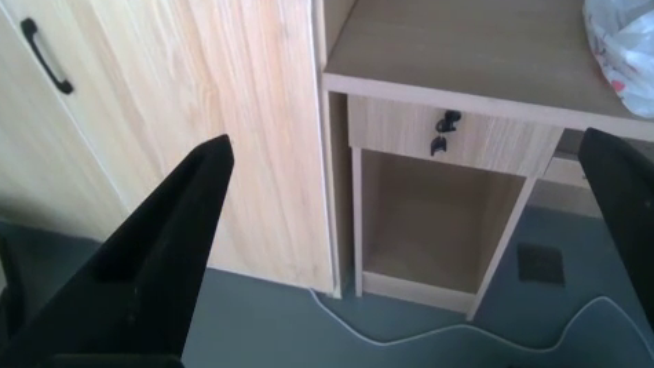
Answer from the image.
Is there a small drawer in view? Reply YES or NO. YES
